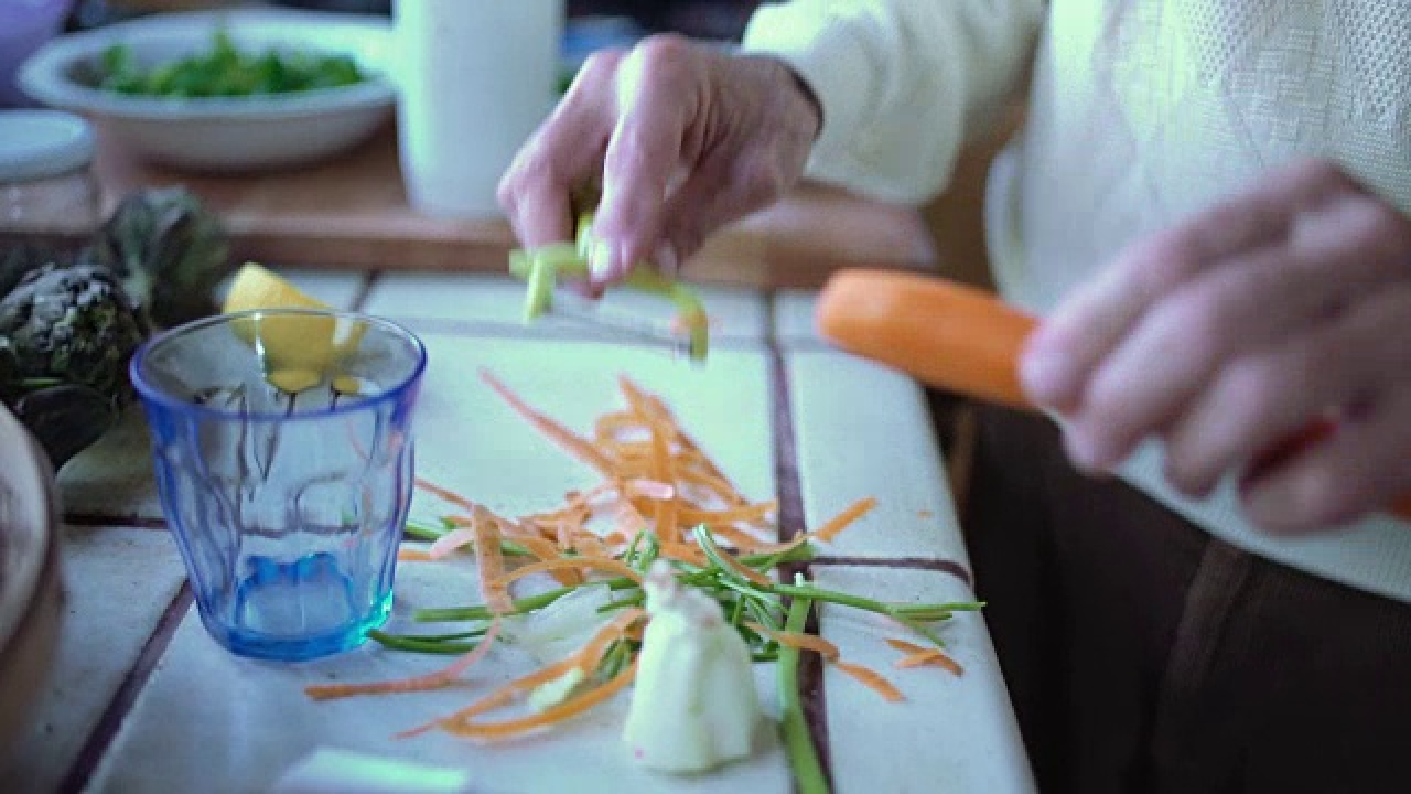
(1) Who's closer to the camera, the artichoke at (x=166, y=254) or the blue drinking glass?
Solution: blue drinking glass
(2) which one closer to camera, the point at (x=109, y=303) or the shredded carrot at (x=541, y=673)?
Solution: shredded carrot at (x=541, y=673)
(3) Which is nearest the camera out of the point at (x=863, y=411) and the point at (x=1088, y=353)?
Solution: point at (x=1088, y=353)
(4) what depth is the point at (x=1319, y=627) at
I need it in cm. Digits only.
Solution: 71.1
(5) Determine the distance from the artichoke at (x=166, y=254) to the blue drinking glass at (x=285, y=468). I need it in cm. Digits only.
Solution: 19.2
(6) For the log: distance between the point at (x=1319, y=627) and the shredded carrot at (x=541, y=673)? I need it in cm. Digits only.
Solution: 26.6
